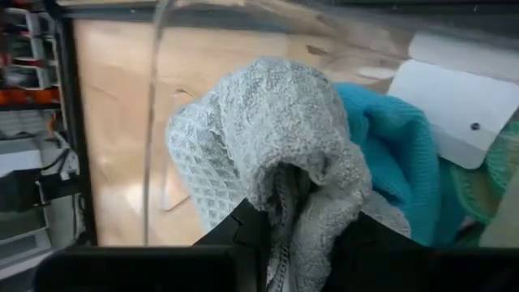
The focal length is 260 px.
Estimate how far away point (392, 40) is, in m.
0.141
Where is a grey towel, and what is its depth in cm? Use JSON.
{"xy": [262, 148], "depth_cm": 7.4}
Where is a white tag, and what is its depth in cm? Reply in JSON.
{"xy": [467, 101], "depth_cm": 12.2}
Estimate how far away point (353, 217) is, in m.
0.070
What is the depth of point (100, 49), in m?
0.444
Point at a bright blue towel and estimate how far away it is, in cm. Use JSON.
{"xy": [390, 130], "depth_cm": 12.1}
